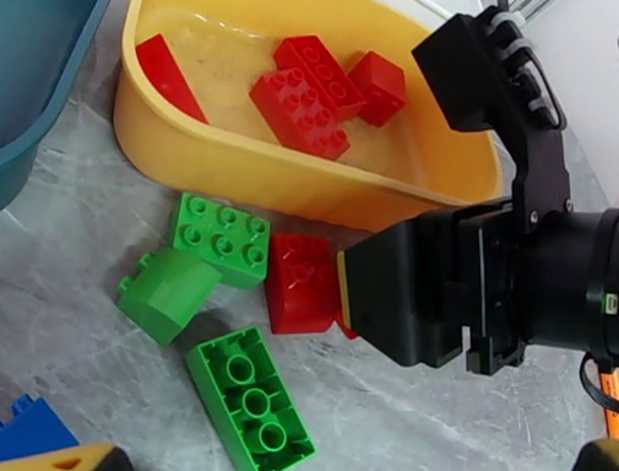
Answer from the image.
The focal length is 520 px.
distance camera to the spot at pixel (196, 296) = 21.0 centimeters.
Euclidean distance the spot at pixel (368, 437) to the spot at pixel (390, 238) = 12.0 centimeters.
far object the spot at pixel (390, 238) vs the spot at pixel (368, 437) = The spot at pixel (368, 437).
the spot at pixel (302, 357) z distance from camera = 25.9 centimeters.
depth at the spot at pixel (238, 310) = 25.1 centimeters.
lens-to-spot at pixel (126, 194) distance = 24.5 centimeters.
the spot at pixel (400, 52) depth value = 36.6 centimeters.
